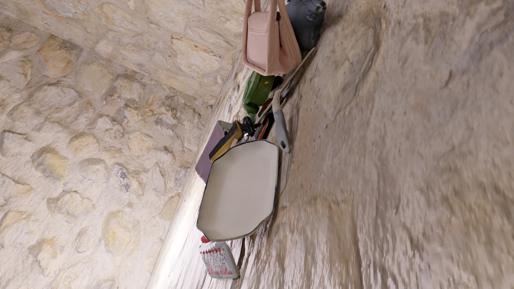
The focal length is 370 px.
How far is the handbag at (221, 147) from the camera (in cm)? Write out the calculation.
Edges: (238, 121), (196, 172)
Physical size across the line of sight ≈ 21.0 cm
Size in the image = √((238 − 196)² + (172 − 121)²) = 66 px
Distance = focal length × physical size ÷ size in the image = 370 × 21.0 ÷ 66 = 117.7 cm
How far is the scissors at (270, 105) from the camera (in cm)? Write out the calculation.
Edges: (298, 67), (257, 139)
Physical size across the line of sight ≈ 21.6 cm
Size in the image = √((298 − 257)² + (139 − 67)²) = 83 px
Distance = focal length × physical size ÷ size in the image = 370 × 21.6 ÷ 83 = 96.3 cm
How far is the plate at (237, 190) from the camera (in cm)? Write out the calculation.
Edges: (237, 144), (237, 238)
Physical size across the line of sight ≈ 18.9 cm
Size in the image = 238 − 144 = 94 px
Distance = focal length × physical size ÷ size in the image = 370 × 18.9 ÷ 94 = 74.4 cm
